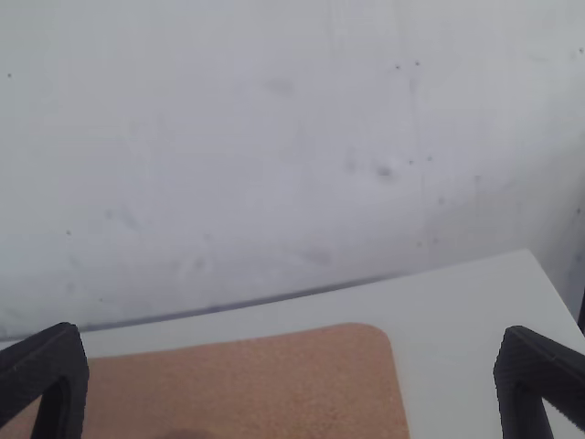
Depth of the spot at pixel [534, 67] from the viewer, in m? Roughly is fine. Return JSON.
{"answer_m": 0.69}
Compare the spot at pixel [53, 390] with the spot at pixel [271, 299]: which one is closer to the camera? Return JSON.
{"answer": "spot at pixel [53, 390]"}
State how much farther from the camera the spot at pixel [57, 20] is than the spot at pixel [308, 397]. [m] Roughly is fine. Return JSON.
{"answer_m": 0.19}
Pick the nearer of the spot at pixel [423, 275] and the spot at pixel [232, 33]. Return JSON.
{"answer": "spot at pixel [423, 275]"}
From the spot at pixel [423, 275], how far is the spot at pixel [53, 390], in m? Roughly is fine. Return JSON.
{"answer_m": 0.48}
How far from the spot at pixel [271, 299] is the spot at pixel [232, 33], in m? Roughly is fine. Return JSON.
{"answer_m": 0.46}
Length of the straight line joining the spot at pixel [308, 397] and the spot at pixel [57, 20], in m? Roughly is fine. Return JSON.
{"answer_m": 0.61}
